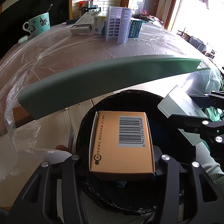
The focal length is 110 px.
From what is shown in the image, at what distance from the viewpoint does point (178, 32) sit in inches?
70.29

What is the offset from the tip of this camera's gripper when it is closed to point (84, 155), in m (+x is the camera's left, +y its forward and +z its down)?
(0.033, -0.048, 0.001)

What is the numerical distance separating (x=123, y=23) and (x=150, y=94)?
15.5 centimetres

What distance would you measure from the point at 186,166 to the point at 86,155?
85 millimetres

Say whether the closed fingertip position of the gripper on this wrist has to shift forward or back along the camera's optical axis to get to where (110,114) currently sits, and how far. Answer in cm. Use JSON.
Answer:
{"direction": "back", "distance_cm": 3.6}

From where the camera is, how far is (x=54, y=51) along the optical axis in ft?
0.45

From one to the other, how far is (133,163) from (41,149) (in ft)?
0.92

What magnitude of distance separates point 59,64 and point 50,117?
0.90 metres

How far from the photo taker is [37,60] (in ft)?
0.41

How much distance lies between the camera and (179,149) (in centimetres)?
19.8

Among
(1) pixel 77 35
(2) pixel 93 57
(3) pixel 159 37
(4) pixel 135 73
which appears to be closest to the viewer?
(4) pixel 135 73

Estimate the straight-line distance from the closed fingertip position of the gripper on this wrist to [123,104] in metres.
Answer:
0.11

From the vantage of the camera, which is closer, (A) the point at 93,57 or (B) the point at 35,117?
(B) the point at 35,117

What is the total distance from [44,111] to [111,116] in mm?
66

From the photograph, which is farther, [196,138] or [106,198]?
[106,198]

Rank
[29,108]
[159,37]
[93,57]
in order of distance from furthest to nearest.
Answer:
[159,37], [93,57], [29,108]

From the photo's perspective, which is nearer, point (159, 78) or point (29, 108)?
point (29, 108)

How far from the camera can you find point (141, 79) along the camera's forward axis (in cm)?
11.9

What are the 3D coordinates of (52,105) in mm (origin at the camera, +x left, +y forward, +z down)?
(56, 89, -6)

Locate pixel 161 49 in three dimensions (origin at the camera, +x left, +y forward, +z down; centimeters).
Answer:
(-9.4, 16.5, -12.4)

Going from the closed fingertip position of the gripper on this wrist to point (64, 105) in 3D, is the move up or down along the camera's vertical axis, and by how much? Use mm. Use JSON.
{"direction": "up", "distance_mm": 42}

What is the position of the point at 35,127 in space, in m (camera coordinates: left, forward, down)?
(0.355, 0.396, 0.069)

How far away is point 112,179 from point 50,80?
101mm

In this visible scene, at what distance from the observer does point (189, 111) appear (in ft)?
0.34

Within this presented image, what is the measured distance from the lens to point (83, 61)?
0.396ft

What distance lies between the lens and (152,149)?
71 mm

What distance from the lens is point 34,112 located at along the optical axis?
82mm
